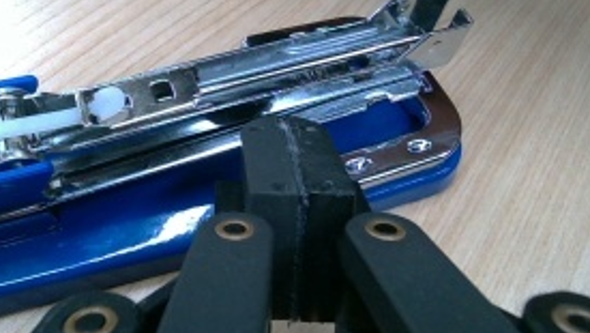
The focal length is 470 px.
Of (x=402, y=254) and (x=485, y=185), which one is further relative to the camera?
(x=485, y=185)

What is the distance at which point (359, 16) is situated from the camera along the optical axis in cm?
17.0

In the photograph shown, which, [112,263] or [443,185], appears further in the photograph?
[443,185]

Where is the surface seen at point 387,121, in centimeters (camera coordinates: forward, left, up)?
(12.7, -2.4, 1.2)

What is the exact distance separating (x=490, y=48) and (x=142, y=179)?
0.436ft

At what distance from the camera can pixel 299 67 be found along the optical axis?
0.354ft

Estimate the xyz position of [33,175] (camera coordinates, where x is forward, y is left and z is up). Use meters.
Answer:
(0.081, 0.049, -0.002)

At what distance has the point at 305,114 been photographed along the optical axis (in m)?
0.112

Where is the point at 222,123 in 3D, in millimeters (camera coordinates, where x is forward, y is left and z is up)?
(103, 17, 10)

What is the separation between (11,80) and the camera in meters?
0.090

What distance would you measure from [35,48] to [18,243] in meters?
0.073

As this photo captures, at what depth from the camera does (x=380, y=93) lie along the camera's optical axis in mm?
119

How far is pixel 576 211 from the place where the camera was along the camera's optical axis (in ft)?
0.459

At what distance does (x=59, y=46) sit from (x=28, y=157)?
2.86 inches

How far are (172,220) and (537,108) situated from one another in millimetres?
123

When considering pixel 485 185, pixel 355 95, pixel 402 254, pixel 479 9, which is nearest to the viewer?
pixel 402 254

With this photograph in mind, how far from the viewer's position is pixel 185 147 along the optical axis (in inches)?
3.98

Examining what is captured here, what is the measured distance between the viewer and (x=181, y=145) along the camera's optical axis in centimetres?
10.1

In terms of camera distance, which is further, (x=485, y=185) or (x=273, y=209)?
(x=485, y=185)

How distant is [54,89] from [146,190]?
0.176 feet

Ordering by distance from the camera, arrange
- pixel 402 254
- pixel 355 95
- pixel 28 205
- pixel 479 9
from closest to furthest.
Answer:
pixel 402 254 → pixel 28 205 → pixel 355 95 → pixel 479 9

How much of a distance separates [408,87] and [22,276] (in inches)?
3.99

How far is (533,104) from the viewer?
16.0 centimetres
